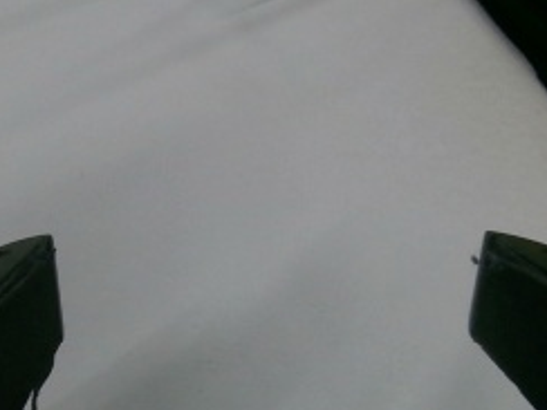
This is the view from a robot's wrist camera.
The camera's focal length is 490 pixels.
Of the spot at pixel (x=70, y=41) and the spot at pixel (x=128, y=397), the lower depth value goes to the spot at pixel (x=128, y=397).
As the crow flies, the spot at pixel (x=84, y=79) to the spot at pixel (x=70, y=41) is 2.7 cm.
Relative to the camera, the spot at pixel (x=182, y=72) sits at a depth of 20.5 cm.
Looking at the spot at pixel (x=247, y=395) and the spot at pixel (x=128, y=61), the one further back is the spot at pixel (x=128, y=61).
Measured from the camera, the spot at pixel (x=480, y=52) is 24.2 cm away.
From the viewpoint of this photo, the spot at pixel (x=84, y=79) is 19.5 cm away.
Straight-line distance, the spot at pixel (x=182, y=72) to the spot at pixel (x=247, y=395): 13.5 cm.
